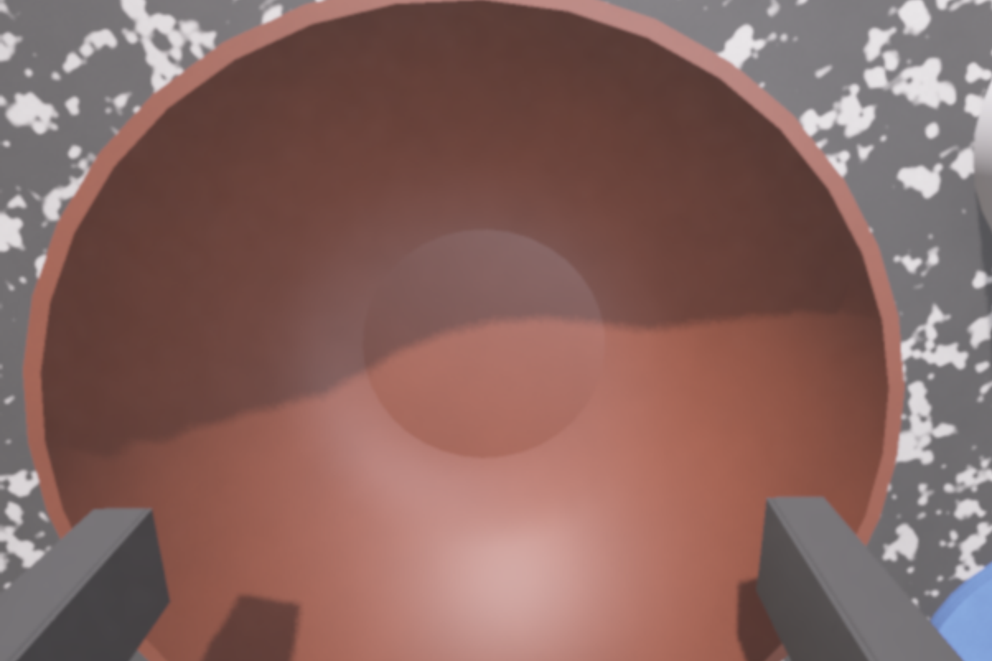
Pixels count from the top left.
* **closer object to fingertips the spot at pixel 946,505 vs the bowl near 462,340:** The bowl near 462,340.
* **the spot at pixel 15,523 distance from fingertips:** 158 mm.
